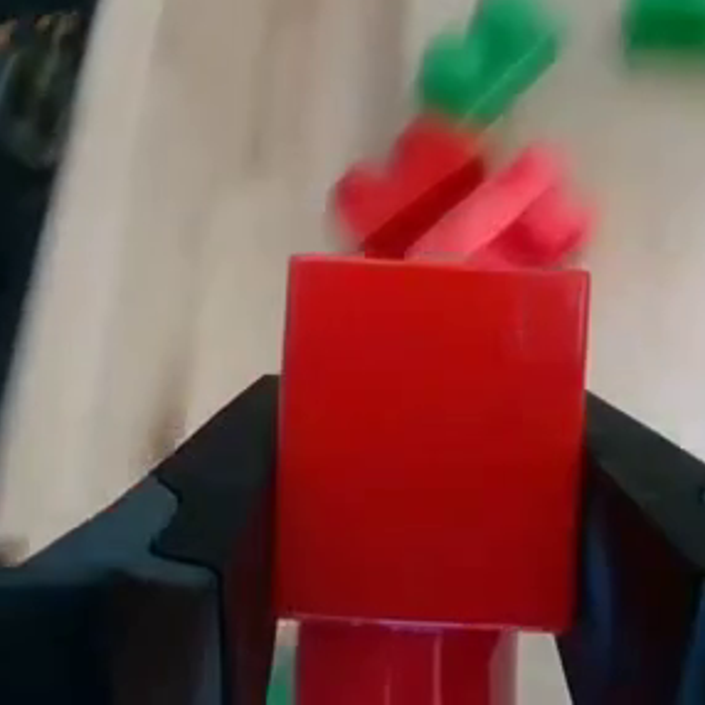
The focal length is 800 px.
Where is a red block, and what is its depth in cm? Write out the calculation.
Position in the image: (432, 432)
Edges: (422, 621), (441, 264)
Size in pixels = sqrt((441 - 422)^2 + (621 - 264)^2) = 358 px
Real size ≈ 3.7 cm
Distance = focal length * real size / size in pixels = 800 * 3.7 / 358 = 8.3 cm
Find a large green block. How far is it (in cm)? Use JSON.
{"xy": [486, 62], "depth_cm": 32.8}
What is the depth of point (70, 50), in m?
0.447
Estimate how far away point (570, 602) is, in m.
0.083
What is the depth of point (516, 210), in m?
0.295
